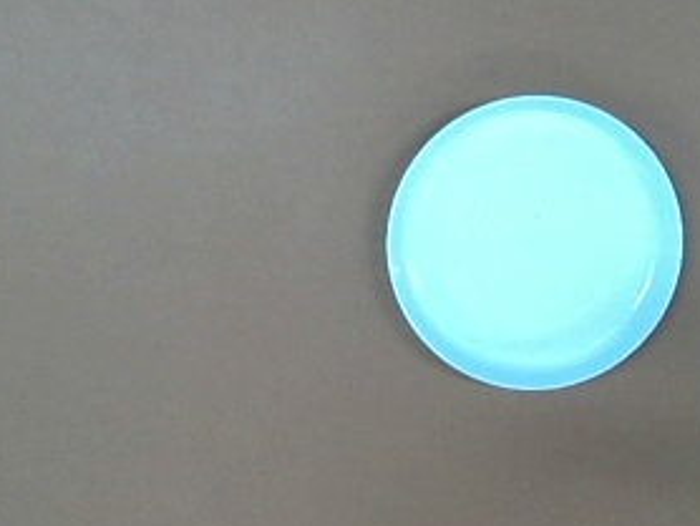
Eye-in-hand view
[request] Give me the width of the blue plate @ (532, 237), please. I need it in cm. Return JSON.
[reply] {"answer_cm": 18.5}
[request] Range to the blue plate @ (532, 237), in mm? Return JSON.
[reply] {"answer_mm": 623}
